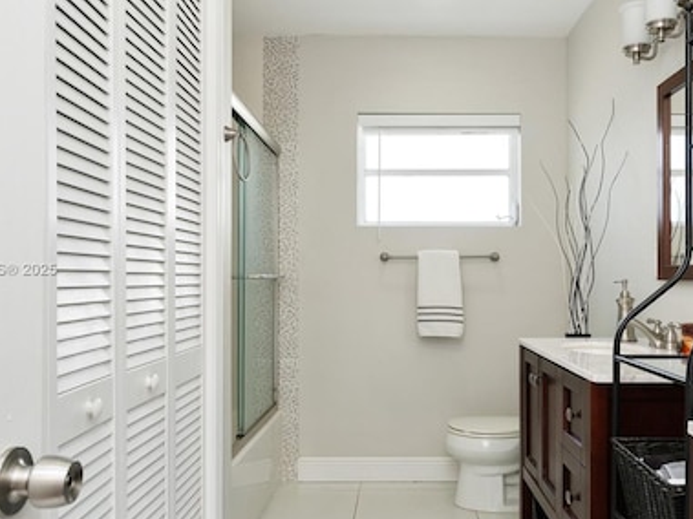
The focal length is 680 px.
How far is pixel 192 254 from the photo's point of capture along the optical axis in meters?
1.93

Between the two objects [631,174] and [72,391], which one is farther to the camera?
[631,174]

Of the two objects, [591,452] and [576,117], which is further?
[576,117]

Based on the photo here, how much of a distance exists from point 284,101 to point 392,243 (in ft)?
3.14

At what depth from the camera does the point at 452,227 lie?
3.66 meters

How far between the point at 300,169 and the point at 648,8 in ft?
6.66

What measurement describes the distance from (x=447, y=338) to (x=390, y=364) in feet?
1.10

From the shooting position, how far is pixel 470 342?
365cm

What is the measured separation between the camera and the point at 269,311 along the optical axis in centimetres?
352

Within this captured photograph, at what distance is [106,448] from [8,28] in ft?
2.96

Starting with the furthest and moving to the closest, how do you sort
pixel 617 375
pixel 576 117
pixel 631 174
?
1. pixel 576 117
2. pixel 631 174
3. pixel 617 375

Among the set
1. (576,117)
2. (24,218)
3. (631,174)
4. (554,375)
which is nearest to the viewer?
(24,218)

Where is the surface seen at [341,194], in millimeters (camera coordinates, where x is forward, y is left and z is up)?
(3705, 23, 348)

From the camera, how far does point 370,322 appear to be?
12.1 ft

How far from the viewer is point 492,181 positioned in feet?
12.2

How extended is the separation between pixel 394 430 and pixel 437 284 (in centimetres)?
84

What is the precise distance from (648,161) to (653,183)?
101mm

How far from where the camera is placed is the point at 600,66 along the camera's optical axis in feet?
9.91

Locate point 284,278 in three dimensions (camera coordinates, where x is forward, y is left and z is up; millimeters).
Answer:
(3714, 327, -104)

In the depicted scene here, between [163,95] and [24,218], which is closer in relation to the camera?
[24,218]

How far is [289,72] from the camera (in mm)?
3729

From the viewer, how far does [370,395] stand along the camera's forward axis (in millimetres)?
3697

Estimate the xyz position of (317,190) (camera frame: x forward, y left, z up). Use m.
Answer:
(3.71, 0.15, 0.37)
